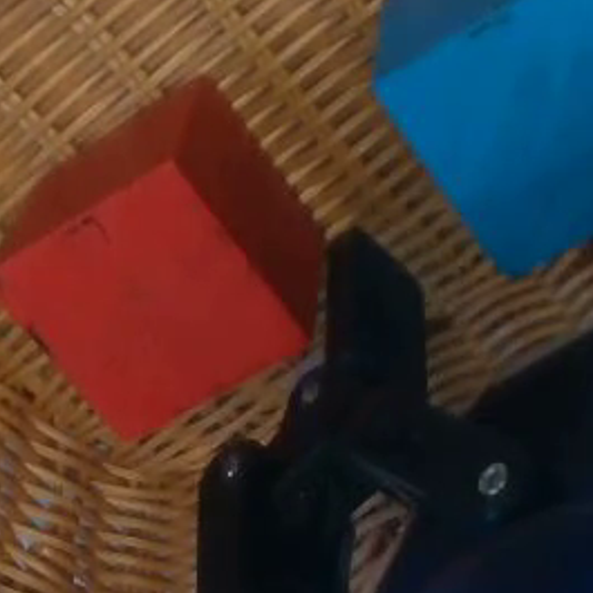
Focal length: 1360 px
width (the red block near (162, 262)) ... 2.6 inches
